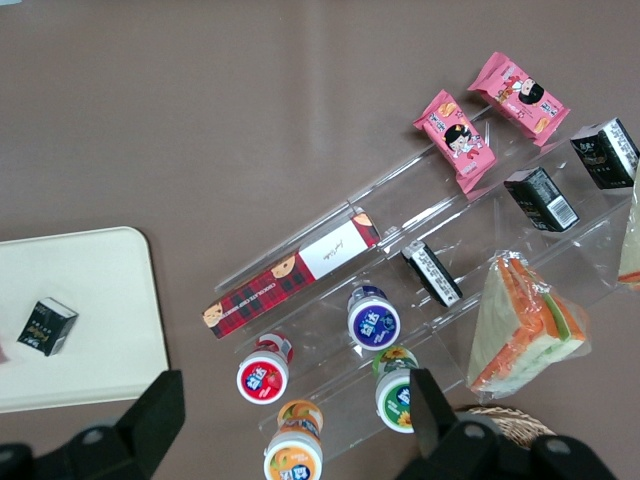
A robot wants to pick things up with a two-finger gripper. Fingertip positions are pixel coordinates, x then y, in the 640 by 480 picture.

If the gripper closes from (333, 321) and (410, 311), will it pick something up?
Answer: Yes

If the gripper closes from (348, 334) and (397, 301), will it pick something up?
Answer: Yes

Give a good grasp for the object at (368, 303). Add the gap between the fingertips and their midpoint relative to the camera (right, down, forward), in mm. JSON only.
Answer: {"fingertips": [[339, 326], [403, 306]], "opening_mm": 75, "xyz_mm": [53, 86, 436]}

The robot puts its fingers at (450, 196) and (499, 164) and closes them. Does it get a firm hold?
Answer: No

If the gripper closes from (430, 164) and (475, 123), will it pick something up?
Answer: Yes

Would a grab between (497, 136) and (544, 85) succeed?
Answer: Yes

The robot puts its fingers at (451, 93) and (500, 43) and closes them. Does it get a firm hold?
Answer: No

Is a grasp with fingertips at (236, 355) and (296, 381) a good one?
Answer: Yes

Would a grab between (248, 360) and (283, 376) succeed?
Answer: No

